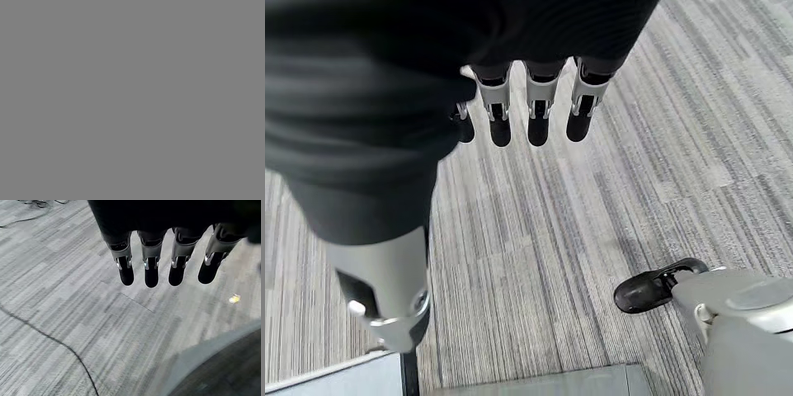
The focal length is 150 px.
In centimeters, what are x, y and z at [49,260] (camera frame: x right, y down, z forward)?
(-40.1, -18.6, 75.9)

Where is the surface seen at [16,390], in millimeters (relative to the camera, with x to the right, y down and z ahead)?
(-355, 287, 464)

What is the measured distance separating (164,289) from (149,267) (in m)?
0.63

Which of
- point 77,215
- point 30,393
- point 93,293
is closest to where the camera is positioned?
point 30,393

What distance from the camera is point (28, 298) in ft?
2.05

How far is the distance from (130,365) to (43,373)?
11.58 inches

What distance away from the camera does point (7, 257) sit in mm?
755

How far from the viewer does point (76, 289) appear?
0.69 meters

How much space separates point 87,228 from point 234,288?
35.82 inches

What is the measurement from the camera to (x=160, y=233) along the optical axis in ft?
0.23

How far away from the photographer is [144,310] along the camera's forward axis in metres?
0.69

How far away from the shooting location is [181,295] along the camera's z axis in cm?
76.3

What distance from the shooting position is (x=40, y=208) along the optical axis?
3.308ft

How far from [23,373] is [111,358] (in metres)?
0.29

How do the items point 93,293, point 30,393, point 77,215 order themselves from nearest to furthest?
point 30,393 → point 93,293 → point 77,215

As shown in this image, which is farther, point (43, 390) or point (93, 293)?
point (93, 293)

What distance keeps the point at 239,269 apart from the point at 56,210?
122.0 cm

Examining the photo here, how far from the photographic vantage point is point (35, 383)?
484mm

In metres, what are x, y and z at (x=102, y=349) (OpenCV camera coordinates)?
(-0.105, 0.196, 0.572)

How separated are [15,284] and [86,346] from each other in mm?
421

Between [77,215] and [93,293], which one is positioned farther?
[77,215]

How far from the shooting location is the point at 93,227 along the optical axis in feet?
3.13

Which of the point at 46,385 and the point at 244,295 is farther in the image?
the point at 244,295
